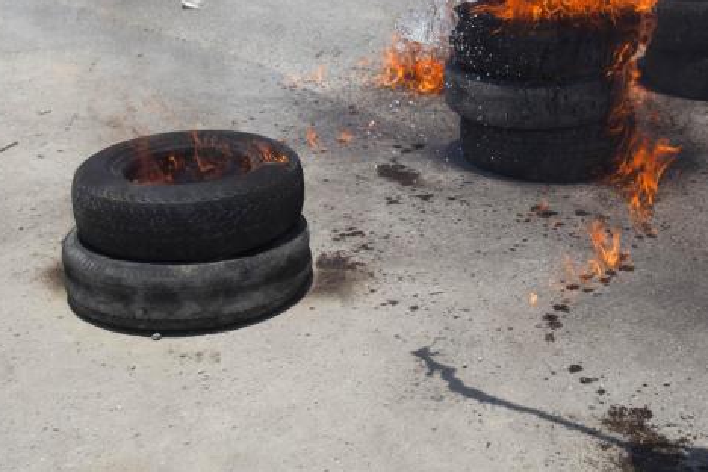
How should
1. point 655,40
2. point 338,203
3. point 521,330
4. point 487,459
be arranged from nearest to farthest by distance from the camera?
1. point 487,459
2. point 521,330
3. point 338,203
4. point 655,40

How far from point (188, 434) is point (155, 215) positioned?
0.86 meters

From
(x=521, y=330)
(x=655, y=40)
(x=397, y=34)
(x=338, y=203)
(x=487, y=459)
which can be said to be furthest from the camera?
(x=397, y=34)

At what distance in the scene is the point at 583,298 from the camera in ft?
12.6

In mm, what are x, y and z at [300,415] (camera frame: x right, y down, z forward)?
(-156, 543, 3241)

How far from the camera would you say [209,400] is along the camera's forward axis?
11.0 ft

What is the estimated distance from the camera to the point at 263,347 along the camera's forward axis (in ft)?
12.0

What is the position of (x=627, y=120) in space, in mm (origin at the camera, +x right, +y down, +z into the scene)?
(1334, -564, 4919)

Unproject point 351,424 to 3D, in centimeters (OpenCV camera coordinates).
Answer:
(0, 56, 318)

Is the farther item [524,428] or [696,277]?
[696,277]

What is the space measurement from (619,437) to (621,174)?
2123 mm

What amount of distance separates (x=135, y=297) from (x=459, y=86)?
76.2 inches

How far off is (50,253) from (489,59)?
207 centimetres

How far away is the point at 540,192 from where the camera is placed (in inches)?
189

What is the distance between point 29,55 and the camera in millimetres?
6906

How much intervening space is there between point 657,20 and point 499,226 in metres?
2.12

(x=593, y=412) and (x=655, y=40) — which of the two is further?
(x=655, y=40)

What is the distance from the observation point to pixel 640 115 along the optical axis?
5630mm

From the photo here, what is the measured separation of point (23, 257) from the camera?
4414 millimetres

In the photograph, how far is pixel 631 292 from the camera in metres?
3.87

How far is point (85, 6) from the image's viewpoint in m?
8.16

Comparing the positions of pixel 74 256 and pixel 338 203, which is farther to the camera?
pixel 338 203

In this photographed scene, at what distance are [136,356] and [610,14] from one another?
256cm
